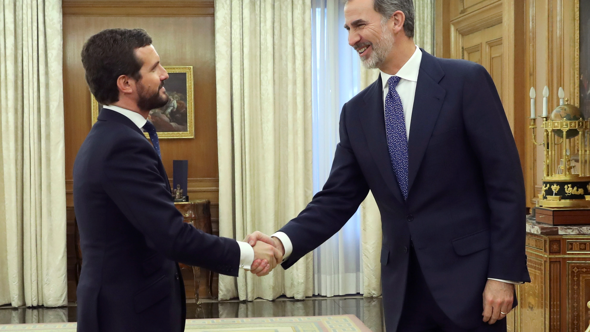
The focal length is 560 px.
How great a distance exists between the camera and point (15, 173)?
5.54 m

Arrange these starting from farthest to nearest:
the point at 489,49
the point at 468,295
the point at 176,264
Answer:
the point at 489,49
the point at 176,264
the point at 468,295

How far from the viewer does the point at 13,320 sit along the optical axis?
5.11 metres

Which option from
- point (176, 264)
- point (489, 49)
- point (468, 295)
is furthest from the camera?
point (489, 49)

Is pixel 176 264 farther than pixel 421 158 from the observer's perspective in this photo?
Yes

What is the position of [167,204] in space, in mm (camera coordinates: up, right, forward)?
(-132, -432, 1910)

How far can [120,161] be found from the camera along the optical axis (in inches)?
72.0

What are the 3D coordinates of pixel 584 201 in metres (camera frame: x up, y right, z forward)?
(-0.22, 1.75, 3.41)

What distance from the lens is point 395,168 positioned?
1940mm

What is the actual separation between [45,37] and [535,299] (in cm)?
496

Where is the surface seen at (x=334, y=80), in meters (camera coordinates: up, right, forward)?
(0.91, 0.42, 6.01)

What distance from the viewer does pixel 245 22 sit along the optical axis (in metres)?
5.73

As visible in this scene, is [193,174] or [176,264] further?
[193,174]

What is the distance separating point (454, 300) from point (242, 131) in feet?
14.0

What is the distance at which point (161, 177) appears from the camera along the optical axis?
193cm

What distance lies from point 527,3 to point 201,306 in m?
4.02

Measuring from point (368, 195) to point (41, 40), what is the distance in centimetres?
364

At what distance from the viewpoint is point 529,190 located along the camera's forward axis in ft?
15.1

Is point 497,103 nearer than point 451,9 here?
Yes

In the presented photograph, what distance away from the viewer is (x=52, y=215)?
18.3 feet

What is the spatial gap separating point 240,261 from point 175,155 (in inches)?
153

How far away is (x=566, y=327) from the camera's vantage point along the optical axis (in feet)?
10.5

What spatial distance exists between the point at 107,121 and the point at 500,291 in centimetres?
139
